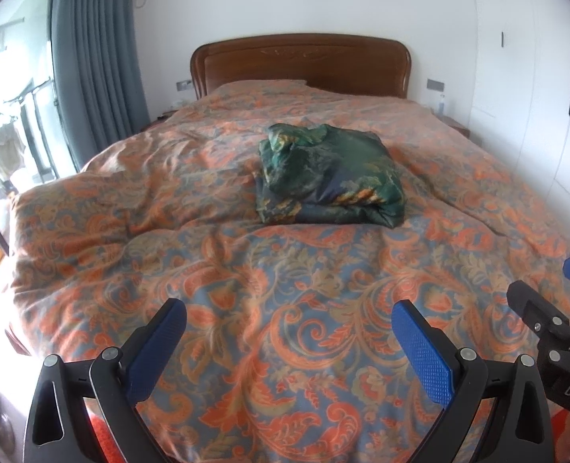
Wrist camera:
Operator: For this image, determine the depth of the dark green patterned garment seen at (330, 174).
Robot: approximately 37.0 centimeters
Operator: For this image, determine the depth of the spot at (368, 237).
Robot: approximately 36.5 centimeters
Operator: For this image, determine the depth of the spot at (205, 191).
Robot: approximately 47.2 centimeters
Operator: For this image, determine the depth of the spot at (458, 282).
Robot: approximately 27.4 centimeters
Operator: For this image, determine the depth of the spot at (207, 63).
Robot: approximately 147.2 centimeters
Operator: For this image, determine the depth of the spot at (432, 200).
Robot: approximately 43.4 centimeters
